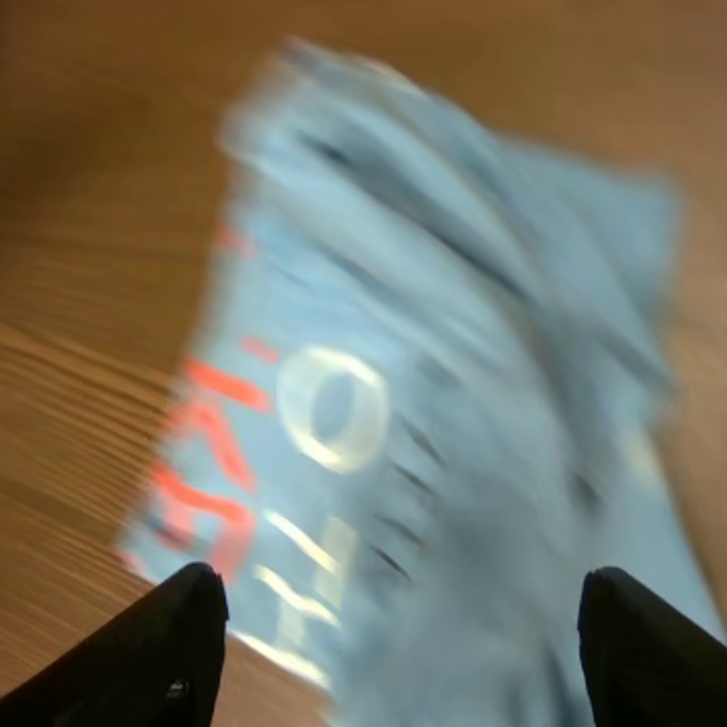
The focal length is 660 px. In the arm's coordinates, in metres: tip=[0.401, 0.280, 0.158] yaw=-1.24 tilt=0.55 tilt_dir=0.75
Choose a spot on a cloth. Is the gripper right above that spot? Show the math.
Cloth: pixel (408, 475)
Going straight down, the gripper lands at: (492, 490)
Error right in the image ≈ -0.027 m
Error up in the image ≈ 0.005 m
Image right, in the arm's axes = (cos(yaw), sin(yaw)) = (cos(-1.24), sin(-1.24)) = (0.325, -0.946)
Image up, in the arm's axes = (-sin(yaw), cos(yaw)) = (0.946, 0.325)
Move = error right × image right + error up × image up = -0.027 × (0.325, -0.946) + 0.005 × (0.946, 0.325) = (-0.004, 0.027) m
Target = tip + move = (0.401, 0.280) + (-0.004, 0.027) = (0.397, 0.307) m
Distance to move = √((-0.004)² + 0.027²) = 0.027 m
Lined up (within 0.02 m)? 0.027 ≥ 0.02, so no
